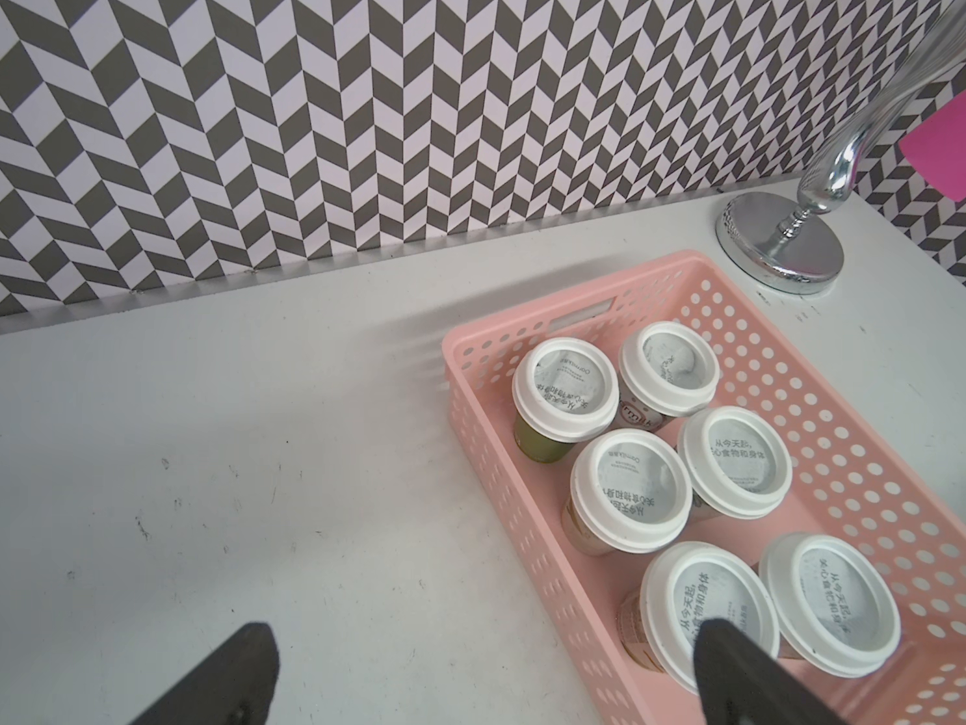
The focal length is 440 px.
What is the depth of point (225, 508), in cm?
30.3
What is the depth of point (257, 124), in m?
0.332
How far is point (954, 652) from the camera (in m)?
0.289
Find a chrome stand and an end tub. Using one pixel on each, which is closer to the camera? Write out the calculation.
Chrome stand: at (782, 250), depth ≈ 51.6 cm
End tub: at (535, 441), depth ≈ 31.5 cm
Comparison: 31.5 < 51.6
Closer to the camera: end tub
